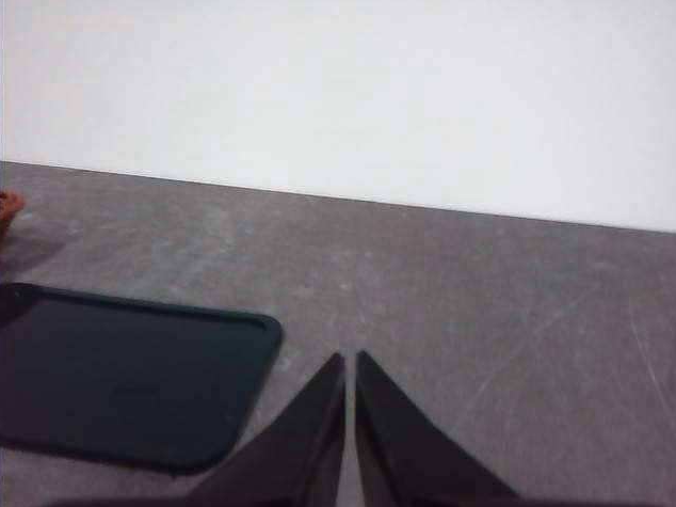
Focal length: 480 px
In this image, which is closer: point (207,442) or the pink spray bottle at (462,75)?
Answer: not in view
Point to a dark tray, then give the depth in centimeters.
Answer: (116,376), 34.7 cm
